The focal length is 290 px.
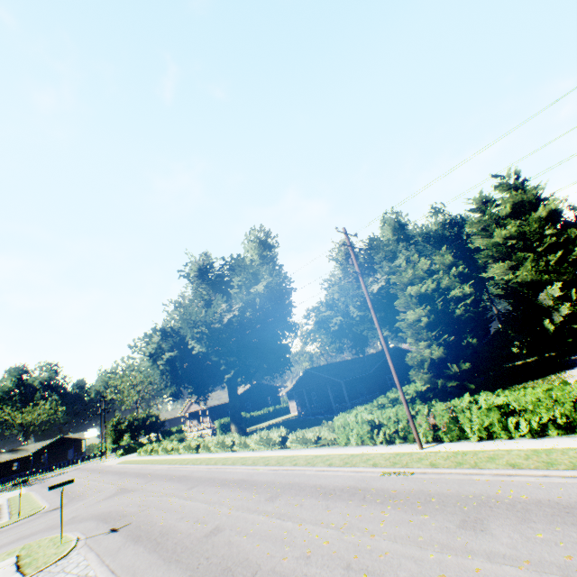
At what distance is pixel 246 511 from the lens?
11.5m

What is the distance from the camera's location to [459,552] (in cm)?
622

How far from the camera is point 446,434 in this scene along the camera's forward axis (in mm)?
13320

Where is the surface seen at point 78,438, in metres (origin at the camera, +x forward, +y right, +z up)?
(71.25, -51.77, -37.07)

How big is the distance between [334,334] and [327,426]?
31.6m

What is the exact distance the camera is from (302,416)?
38.3m

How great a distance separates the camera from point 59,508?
70.8 ft

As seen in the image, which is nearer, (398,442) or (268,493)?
(268,493)

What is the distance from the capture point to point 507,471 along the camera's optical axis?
9070 millimetres

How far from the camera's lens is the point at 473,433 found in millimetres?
13633

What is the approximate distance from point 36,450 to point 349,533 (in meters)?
87.3

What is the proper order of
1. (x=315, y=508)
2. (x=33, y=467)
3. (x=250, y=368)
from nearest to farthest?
1. (x=315, y=508)
2. (x=250, y=368)
3. (x=33, y=467)

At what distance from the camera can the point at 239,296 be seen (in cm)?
2958

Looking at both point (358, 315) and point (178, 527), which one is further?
point (358, 315)

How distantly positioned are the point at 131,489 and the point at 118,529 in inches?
382

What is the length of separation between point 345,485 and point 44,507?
26.4m

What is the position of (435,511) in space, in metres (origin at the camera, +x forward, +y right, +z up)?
(8.03, 4.08, -6.21)

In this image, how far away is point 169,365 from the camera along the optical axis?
31.0 meters

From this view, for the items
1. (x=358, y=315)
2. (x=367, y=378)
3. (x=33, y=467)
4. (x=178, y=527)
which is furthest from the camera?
(x=33, y=467)

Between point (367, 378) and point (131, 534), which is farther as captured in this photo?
point (367, 378)

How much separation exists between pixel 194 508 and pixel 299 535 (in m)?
7.37

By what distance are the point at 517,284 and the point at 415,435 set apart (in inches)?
1389

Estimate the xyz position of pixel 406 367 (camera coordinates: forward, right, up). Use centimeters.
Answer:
(3766, 1536, -1030)
